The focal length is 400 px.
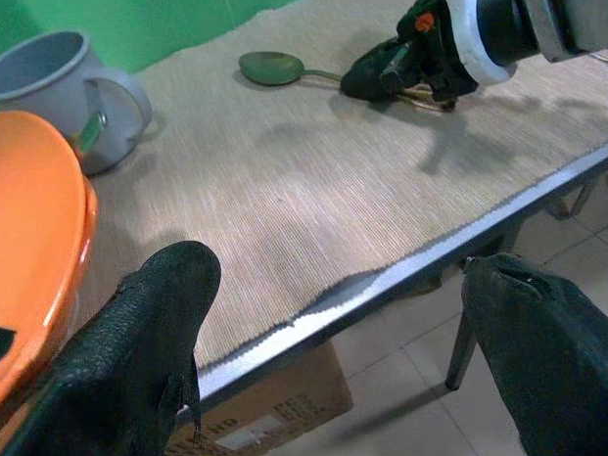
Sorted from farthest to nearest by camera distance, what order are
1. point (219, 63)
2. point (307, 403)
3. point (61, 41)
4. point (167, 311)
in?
point (307, 403) > point (219, 63) > point (61, 41) > point (167, 311)

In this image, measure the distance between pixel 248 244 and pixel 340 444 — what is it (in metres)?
0.65

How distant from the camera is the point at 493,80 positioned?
0.698 ft

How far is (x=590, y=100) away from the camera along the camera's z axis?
247mm

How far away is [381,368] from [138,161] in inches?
26.27

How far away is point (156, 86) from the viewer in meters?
0.36

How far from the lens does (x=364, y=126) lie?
27.0 cm

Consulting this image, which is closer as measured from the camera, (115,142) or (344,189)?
(344,189)

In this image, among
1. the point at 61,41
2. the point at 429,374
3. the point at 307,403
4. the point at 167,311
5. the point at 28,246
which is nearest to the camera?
the point at 167,311

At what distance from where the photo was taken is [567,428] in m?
0.06

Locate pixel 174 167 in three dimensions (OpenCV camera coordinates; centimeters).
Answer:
(-9.2, -4.3, 28.3)

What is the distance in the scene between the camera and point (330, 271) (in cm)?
20.6

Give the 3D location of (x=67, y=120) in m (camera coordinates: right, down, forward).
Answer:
(-0.155, -0.070, 0.257)

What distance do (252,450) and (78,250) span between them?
653mm

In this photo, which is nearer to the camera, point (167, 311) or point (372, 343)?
point (167, 311)

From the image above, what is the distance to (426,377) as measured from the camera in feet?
2.55

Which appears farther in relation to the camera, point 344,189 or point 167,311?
point 344,189

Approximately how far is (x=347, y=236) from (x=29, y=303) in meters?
0.15

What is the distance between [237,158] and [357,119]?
0.09 meters

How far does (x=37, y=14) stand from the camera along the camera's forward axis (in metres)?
0.32

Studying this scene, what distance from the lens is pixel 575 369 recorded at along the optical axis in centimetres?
6.1

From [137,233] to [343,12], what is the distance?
28.1 cm

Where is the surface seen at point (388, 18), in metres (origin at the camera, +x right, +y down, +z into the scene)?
(0.075, -0.187, 0.351)
